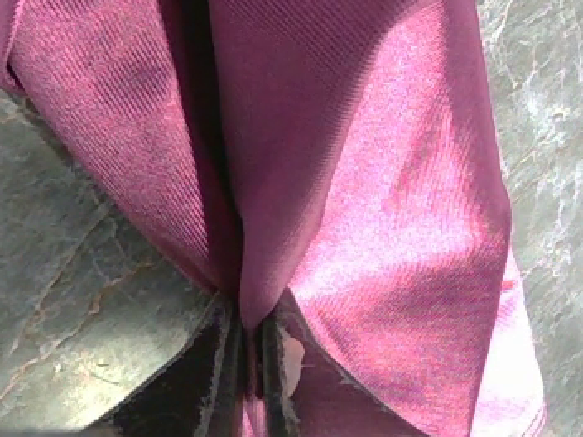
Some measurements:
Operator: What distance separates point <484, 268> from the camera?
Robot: about 18.5 centimeters
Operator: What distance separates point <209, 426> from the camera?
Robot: about 7.9 centimeters
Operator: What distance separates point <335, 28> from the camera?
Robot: about 9.9 centimeters
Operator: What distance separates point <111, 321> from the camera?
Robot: about 13.3 centimeters
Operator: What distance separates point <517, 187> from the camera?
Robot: about 20.8 centimeters
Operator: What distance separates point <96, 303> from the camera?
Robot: about 12.9 centimeters
